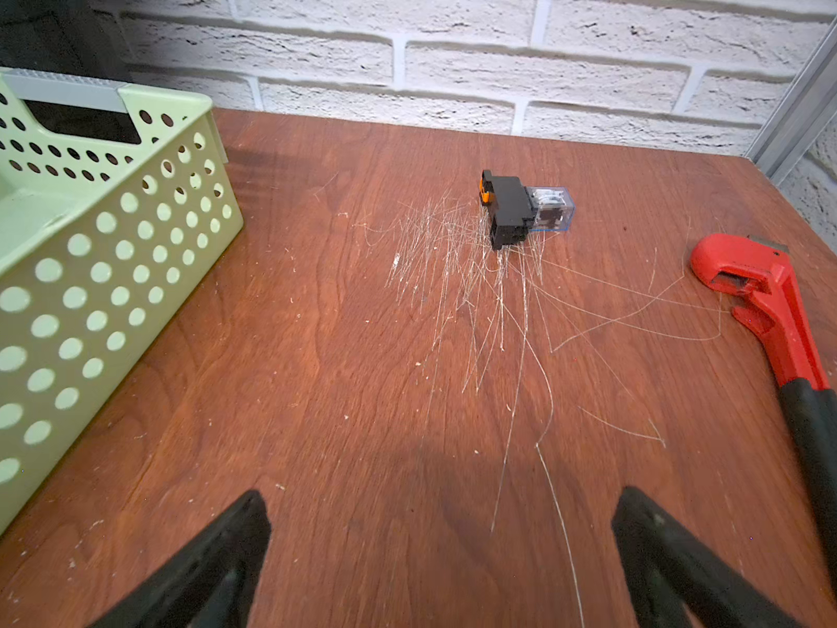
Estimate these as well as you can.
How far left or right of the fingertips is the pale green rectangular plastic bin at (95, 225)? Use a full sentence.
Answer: The horizontal offset in the image from the tool tip to the pale green rectangular plastic bin at (95, 225) is 15 cm left.
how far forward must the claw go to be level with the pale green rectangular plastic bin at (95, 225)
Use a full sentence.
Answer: Looking down the gripper's axis, the fingertips are behind the pale green rectangular plastic bin at (95, 225) by 9 cm.
